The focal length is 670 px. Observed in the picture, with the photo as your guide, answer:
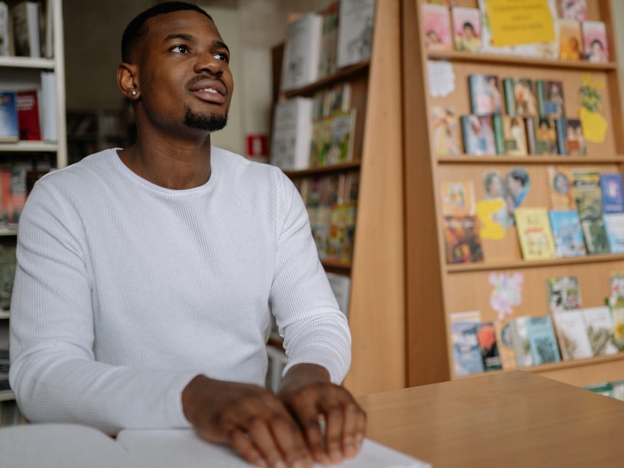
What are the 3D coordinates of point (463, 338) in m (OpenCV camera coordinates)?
(0.63, 0.44, 2.78)

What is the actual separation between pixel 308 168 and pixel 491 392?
8.22ft

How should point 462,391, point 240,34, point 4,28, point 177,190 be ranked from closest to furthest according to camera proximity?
point 462,391
point 177,190
point 4,28
point 240,34

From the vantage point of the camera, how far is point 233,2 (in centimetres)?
524

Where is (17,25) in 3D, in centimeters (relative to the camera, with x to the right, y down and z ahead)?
(-123, -88, 288)

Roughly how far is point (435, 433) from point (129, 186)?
776mm

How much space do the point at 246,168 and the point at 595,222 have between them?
2104 mm

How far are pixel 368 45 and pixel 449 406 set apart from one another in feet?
7.45

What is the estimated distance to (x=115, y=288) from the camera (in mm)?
1247

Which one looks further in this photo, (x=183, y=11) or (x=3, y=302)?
(x=3, y=302)

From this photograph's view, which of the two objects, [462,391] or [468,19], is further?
[468,19]

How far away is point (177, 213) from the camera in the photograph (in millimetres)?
1322

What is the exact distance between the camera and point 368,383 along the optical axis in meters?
3.03

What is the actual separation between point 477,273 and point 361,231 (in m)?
0.53

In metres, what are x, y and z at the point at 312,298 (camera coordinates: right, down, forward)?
(0.00, 0.13, 1.34)

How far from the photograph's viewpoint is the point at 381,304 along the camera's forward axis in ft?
9.93

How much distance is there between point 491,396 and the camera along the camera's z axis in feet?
3.39

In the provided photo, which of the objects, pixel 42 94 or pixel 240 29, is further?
pixel 240 29

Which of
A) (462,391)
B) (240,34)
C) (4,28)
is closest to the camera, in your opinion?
(462,391)

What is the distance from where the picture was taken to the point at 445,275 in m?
2.71

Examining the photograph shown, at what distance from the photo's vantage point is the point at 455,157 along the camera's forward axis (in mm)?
2759

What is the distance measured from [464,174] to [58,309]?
2.08 metres

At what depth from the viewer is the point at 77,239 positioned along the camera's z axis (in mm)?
1232
